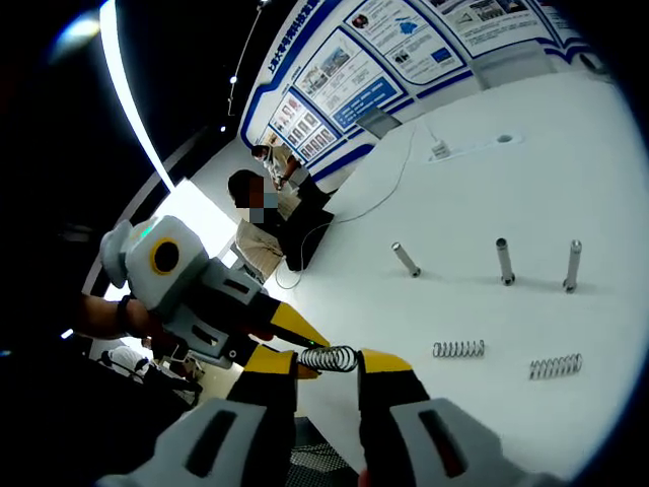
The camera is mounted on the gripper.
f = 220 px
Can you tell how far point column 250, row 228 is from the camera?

About 95.1 centimeters.

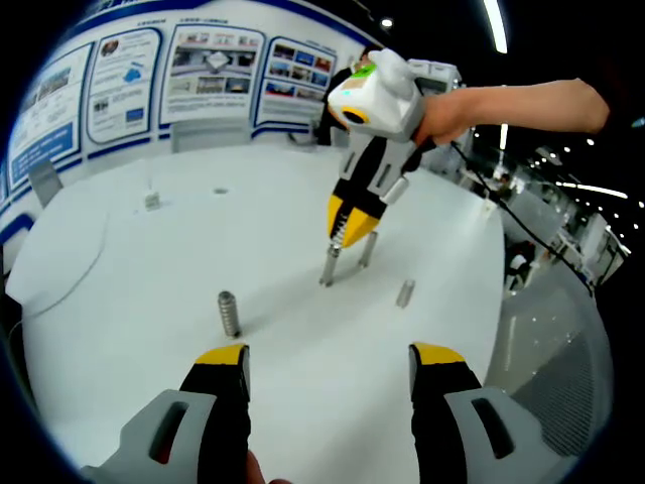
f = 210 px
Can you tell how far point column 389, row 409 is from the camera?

About 14.5 centimeters.

